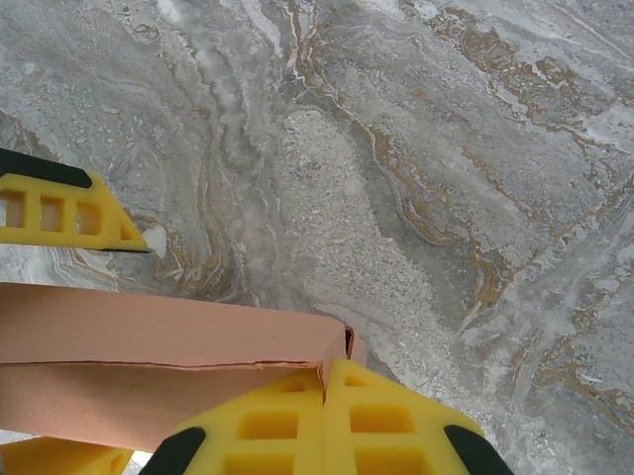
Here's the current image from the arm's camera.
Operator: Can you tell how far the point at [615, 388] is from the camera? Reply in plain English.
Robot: The distance between the camera and the point at [615, 388] comes out to 7.5 in.
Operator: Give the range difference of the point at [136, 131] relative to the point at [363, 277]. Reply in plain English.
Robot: Behind the point at [363, 277], at a greater camera distance, sits the point at [136, 131], by 1.7 in.
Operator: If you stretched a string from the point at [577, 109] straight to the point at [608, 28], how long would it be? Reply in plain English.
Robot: Between the point at [577, 109] and the point at [608, 28], the distance is 2.4 in.
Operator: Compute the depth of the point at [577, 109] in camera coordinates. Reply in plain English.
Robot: Looking through the camera, the point at [577, 109] is about 9.0 in away.
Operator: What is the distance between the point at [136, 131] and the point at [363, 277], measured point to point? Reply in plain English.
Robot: The point at [363, 277] lies at a distance from the point at [136, 131] of about 7.2 in.
